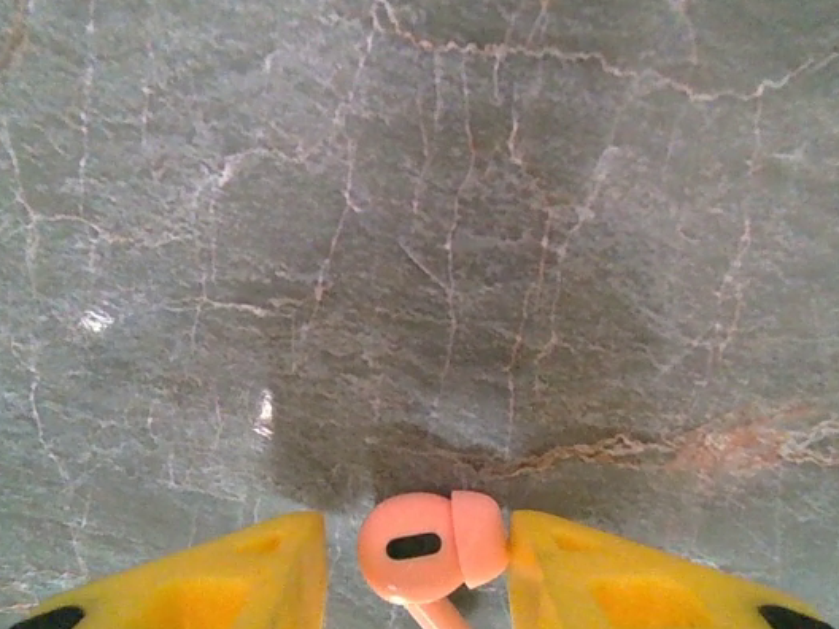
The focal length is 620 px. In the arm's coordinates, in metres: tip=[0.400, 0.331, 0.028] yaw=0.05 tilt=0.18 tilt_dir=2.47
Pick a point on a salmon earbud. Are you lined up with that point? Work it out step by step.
Salmon earbud: pixel (428, 545)
Going straight down, the gripper lands at: (417, 539)
Offset right in the image ≈ 0.002 m
Offset up in the image ≈ 0.002 m
Image right, in the arm's axes = (cos(yaw), sin(yaw)) = (cos(0.05), sin(0.05)) = (0.999, 0.050)
Image up, in the arm's axes = (-sin(yaw), cos(yaw)) = (-0.050, 0.999)
Move = offset right × image right + offset up × image up = 0.002 × (0.999, 0.050) + 0.002 × (-0.050, 0.999) = (0.002, 0.002) m
Target = tip + move = (0.400, 0.331) + (0.002, 0.002) = (0.402, 0.333) m
Length of the move = √(0.002² + 0.002²) = 0.003 m
Lined up (within 0.02 m)? 0.003 < 0.02, so yes
